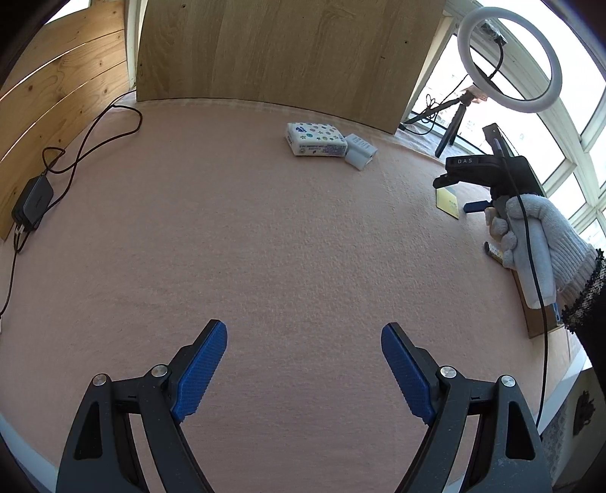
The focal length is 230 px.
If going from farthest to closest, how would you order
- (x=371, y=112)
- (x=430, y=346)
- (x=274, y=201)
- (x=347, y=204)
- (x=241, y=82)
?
1. (x=371, y=112)
2. (x=241, y=82)
3. (x=347, y=204)
4. (x=274, y=201)
5. (x=430, y=346)

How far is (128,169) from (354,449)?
0.377 metres

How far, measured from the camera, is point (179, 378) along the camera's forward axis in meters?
0.064

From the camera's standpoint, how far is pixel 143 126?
0.264 m

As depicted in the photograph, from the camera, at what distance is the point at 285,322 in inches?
7.01

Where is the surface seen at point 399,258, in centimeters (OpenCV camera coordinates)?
(10.4, -0.1, 24.0)

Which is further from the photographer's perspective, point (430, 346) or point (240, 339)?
point (430, 346)

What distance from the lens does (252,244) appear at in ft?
0.677

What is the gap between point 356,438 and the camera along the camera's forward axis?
0.459ft

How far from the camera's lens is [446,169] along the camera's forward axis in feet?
0.851

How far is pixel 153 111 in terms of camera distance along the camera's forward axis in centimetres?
29.1

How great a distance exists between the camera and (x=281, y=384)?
0.501 feet

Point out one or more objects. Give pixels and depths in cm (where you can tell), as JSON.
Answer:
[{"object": "black adapter", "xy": [32, 202]}, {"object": "big wooden panel", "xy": [287, 57]}, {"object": "plank wall", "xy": [57, 110]}, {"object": "pink felt mat", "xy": [264, 247], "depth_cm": 20.8}, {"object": "ring light", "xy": [509, 61]}]

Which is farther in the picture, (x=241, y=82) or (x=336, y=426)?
(x=241, y=82)

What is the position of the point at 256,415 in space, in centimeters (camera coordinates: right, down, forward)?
(-3.4, 11.1, 13.7)

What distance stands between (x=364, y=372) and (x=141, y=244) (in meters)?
0.225

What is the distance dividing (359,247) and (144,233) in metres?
0.215

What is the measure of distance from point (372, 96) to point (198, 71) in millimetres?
333
